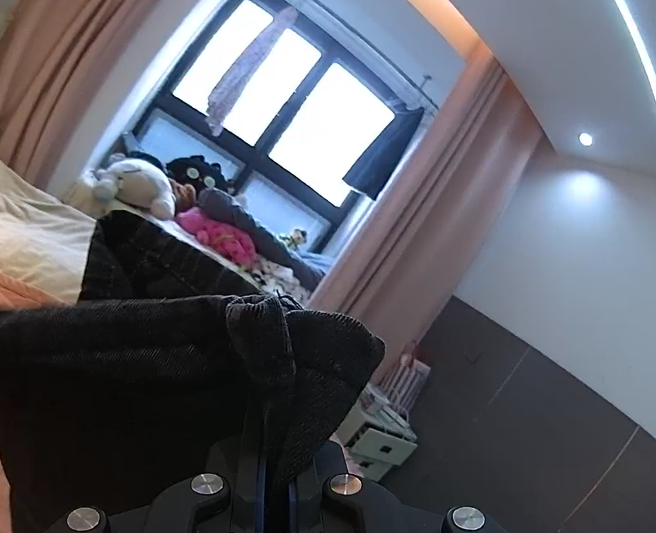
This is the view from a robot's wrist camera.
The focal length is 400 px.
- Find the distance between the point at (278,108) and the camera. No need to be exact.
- About 92in from the camera.
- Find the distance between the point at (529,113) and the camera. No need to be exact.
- About 73in from the camera.
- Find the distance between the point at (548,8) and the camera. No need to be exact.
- About 43in from the camera.
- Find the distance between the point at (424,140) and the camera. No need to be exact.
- About 68in from the camera.
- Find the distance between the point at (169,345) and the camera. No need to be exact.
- About 4in from the camera.
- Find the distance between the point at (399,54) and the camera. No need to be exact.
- About 82in from the camera.
